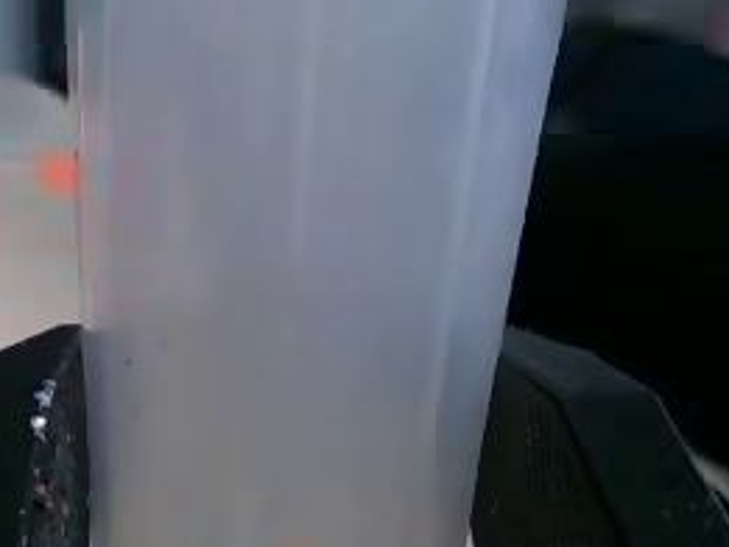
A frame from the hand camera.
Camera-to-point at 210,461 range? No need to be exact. 0.09 meters
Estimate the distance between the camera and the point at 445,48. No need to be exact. 0.08 meters
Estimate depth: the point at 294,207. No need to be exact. 0.08 meters
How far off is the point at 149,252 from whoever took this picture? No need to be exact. 0.08 meters
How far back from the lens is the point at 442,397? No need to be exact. 0.09 meters
